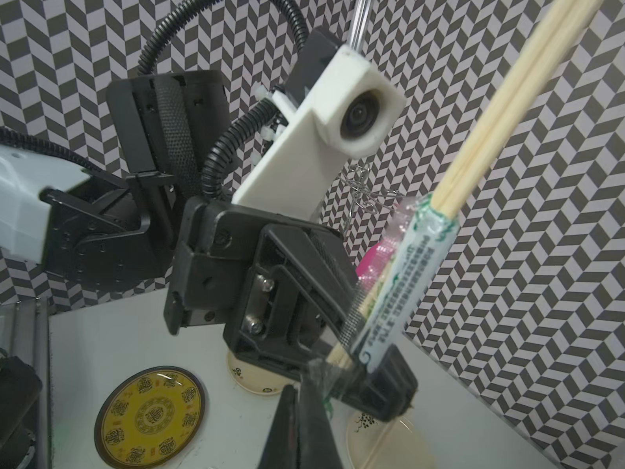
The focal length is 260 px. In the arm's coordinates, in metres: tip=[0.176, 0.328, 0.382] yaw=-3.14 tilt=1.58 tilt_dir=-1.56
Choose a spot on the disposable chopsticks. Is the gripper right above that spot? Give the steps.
Disposable chopsticks: pixel (499, 111)
Where the gripper would land: below the picture
Gap right in the picture ≈ 0.041 m
Gap up in the picture ≈ 0.017 m
Picture right, in the arm's axes = (cos(yaw), sin(yaw)) = (cos(-3.14), sin(-3.14)) = (-1.000, -0.002)
Picture up, in the arm's axes = (-sin(yaw), cos(yaw)) = (0.002, -1.000)
Move = gap right × picture right + gap up × picture up = 0.041 × (-1.000, -0.002) + 0.017 × (0.002, -1.000) = (-0.041, -0.017) m
New position = tip + move = (0.176, 0.328) + (-0.041, -0.017) = (0.135, 0.311) m
Length of the move = √((-0.041)² + (-0.017)²) = 0.044 m
Lined up (within 0.02 m)? 0.044 ≥ 0.02, so no
